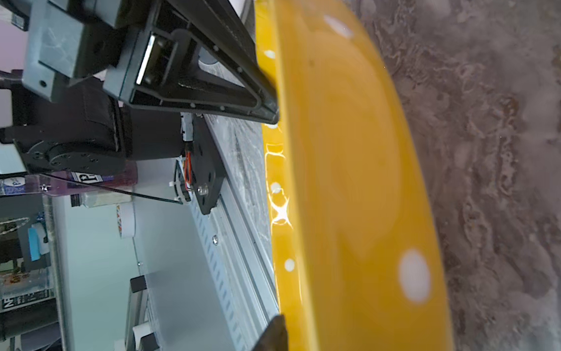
[request] Give me the depth of the spot at pixel (128,231). Give it in cm.
[reply] 87.1
[request] How far do you reckon the spot at pixel (550,186) is from the spot at pixel (15,277) (cm)?
[reply] 141.6
[request] Tell me the distance from the viewpoint to the spot at pixel (209,331). Give it in cm.
[reply] 44.3
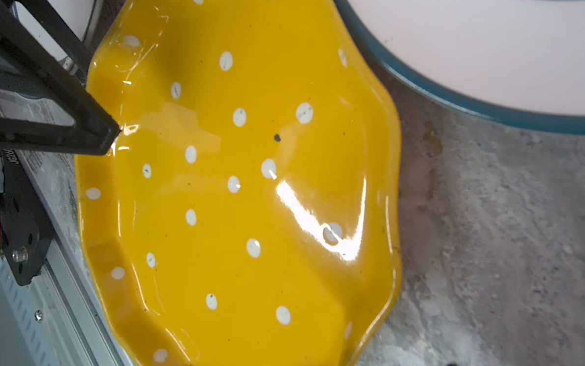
[request] Give me the depth of the spot at pixel (388,112). Give it in cm.
[reply] 10.2
[request] How far do you reckon the spot at pixel (215,292) is from the spot at pixel (388,112) (cm)?
[reply] 12.0
[request] Tell me the distance from the viewpoint to the spot at pixel (215,292). Give it in cm.
[reply] 16.9
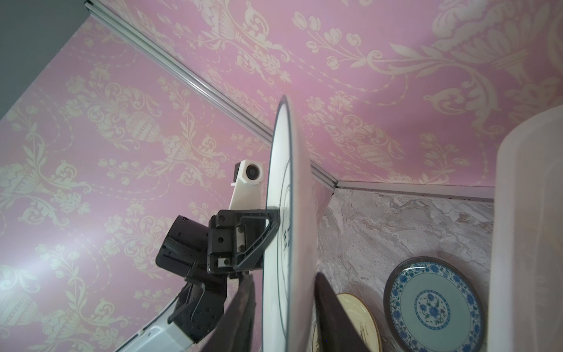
[request] Give me the depth of the spot at pixel (124,240). Give it in cm.
[reply] 60.1
[request] How far do you reckon the spot at pixel (124,240) is from the spot at pixel (475,245) (cm)?
[reply] 85.0
[request] Tell me the distance from the viewpoint to the spot at pixel (140,133). Give it in cm.
[reply] 61.8
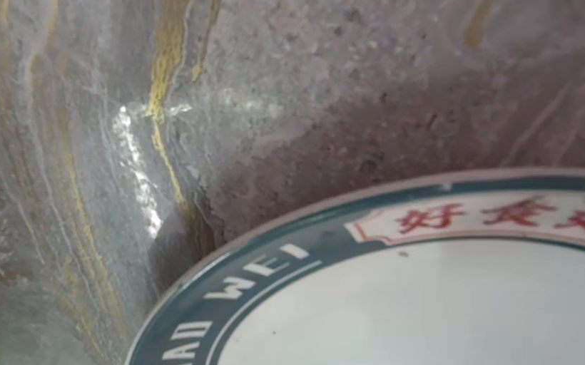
[request] Give me the depth of the spot at pixel (422,26). Give it in cm.
[reply] 10.1
[request] How far do you reckon the spot at pixel (235,156) is from the spot at pixel (24,284) (cm)?
[reply] 8.3
[request] Tell me the distance from the viewpoint to the spot at pixel (547,280). Give it in cm.
[reply] 14.1
